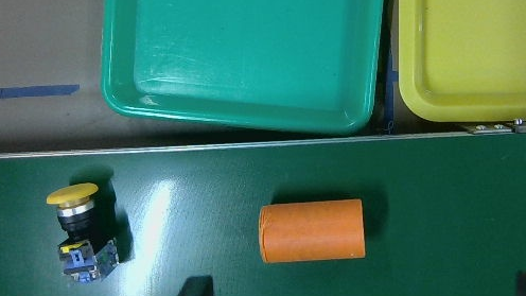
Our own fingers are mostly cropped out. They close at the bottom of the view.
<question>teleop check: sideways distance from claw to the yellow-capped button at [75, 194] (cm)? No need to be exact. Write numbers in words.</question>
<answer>left by twenty-one centimetres</answer>
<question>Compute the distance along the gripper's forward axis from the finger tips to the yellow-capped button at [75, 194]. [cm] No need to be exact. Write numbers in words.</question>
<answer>twenty-three centimetres</answer>
